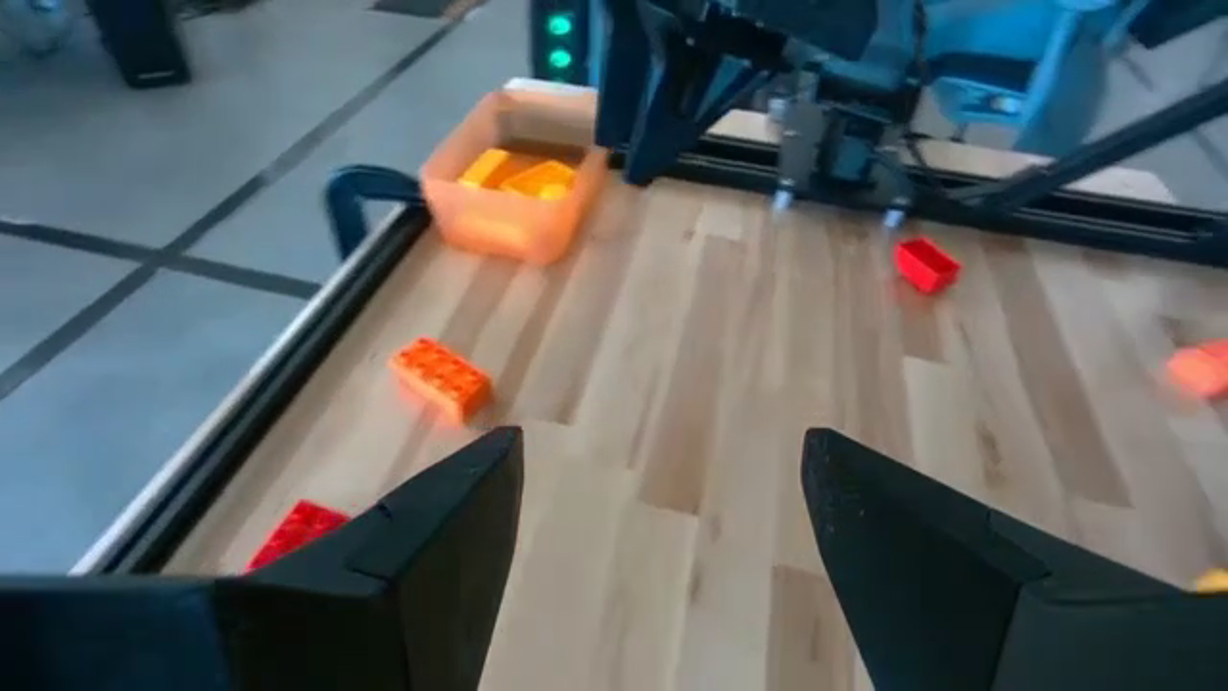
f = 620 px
**Moving the orange block at pixel [446, 381] horizontally to reach the red block at pixel [927, 265]: right or left? Answer in JSON.**
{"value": "right"}

**The orange block at pixel [446, 381] stays where it is. Does the red block at pixel [927, 265] need to move up or down in the image to get there? Answer in JSON.**
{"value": "down"}

**Is the orange block at pixel [446, 381] under 0.02 meters wide? Answer in JSON.**
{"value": false}

